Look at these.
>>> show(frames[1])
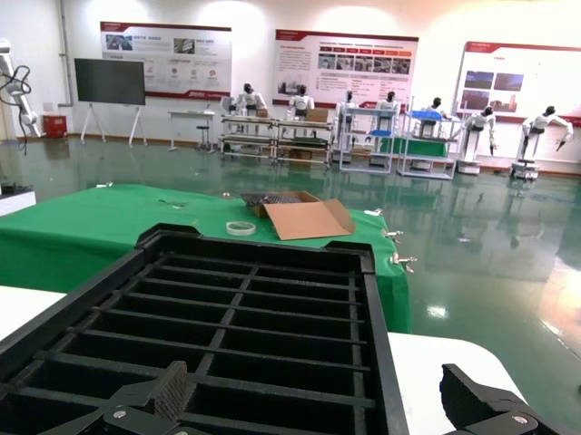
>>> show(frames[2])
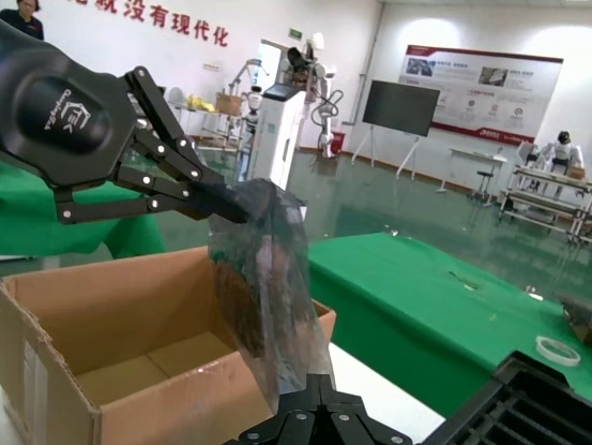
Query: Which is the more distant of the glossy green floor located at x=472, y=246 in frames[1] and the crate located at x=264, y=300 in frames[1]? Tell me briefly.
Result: The more distant is the glossy green floor.
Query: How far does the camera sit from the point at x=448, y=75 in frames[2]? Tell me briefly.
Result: It's roughly 721 centimetres from the lens.
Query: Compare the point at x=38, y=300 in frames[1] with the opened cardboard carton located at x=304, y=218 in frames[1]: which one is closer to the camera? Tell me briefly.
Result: The point at x=38, y=300 in frames[1] sits closer.
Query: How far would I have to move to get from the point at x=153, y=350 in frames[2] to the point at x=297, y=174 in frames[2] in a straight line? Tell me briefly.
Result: About 543 centimetres apart.
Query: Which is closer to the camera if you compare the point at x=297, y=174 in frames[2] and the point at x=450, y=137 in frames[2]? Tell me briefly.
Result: It looks like the point at x=297, y=174 in frames[2] is nearer.
